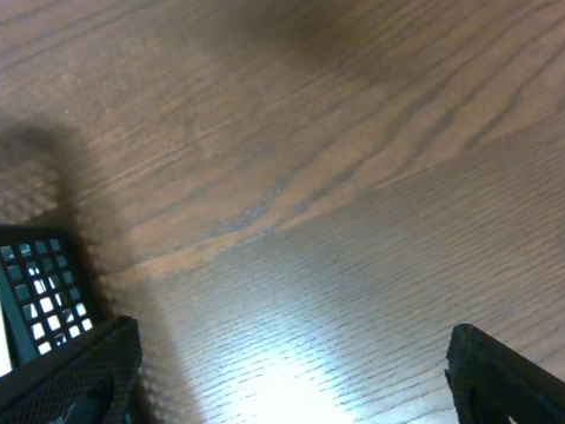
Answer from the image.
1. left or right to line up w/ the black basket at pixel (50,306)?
left
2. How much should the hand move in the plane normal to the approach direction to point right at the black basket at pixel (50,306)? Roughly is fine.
0.15 m left, 0.08 m down
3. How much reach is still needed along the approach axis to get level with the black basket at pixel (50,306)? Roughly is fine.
about 0.12 m
